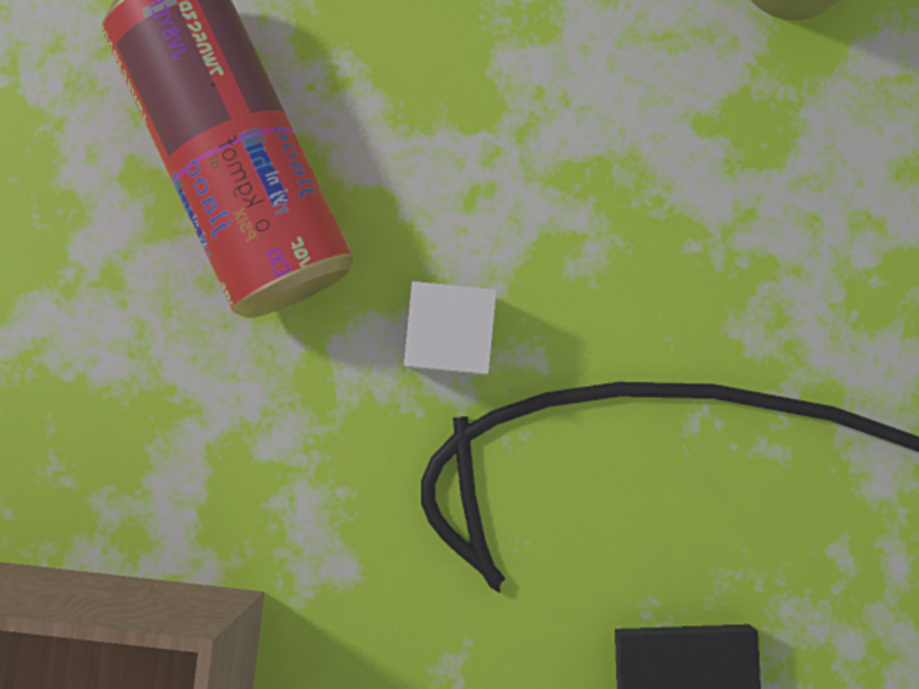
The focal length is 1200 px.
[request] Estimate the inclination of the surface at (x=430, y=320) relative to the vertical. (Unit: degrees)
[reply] 90
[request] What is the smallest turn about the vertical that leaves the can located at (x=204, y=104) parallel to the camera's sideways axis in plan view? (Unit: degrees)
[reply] 65
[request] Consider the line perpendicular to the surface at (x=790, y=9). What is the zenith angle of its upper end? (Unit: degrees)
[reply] 85
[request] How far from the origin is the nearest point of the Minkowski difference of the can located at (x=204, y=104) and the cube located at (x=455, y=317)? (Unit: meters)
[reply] 0.026
